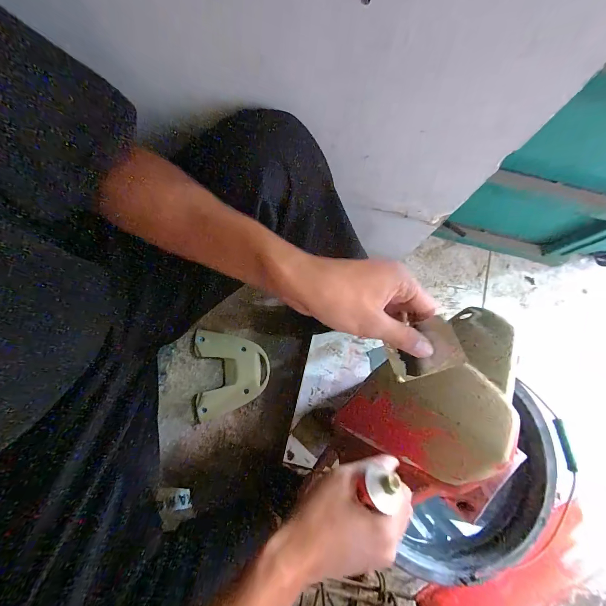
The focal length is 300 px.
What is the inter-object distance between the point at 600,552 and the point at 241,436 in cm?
81.2

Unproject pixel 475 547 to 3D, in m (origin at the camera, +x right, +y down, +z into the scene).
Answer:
(0.255, 0.360, 0.442)

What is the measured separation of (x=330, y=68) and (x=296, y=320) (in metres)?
0.550

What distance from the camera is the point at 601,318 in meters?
0.782

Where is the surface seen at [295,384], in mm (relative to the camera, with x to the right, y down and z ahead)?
(-18, 195, 718)

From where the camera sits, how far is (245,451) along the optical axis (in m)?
0.699

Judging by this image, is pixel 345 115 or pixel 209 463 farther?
pixel 209 463

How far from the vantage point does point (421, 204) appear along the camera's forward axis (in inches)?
15.65

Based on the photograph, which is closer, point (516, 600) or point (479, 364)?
point (479, 364)

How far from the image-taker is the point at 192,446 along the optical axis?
0.694m

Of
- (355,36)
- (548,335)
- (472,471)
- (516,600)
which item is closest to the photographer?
(355,36)

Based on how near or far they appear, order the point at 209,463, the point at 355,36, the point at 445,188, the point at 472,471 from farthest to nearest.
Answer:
the point at 209,463, the point at 445,188, the point at 472,471, the point at 355,36

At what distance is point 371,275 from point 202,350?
59.4 cm

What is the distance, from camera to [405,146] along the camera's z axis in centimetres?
31.2

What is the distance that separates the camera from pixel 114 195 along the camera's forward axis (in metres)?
0.315

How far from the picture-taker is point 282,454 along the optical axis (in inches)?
27.23

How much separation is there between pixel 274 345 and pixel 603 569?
85.2 cm

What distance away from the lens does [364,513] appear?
0.816 ft

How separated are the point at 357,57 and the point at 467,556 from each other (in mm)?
625

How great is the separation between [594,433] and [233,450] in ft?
2.829

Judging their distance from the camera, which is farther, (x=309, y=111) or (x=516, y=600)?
(x=516, y=600)

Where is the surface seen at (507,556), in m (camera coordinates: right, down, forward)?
(0.286, 0.355, 0.419)

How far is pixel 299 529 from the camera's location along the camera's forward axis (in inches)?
9.56
